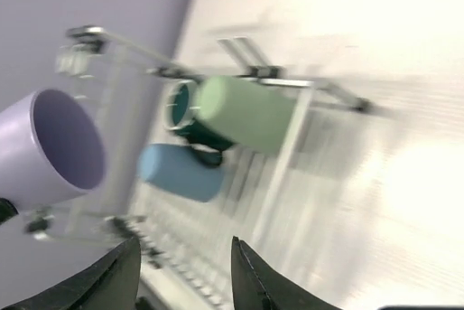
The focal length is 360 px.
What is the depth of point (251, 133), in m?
0.40
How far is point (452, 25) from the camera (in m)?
0.35
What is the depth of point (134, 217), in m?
0.76
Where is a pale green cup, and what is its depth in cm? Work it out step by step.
Position in the image: (246, 112)
Opposite edges: (232, 140), (251, 82)
Size in pixels = √((251 − 232)² + (140 − 82)²) = 61 px
Real size ≈ 6.7 cm
Distance = focal length × real size ÷ size in pixels = 360 × 6.7 ÷ 61 = 39.5 cm
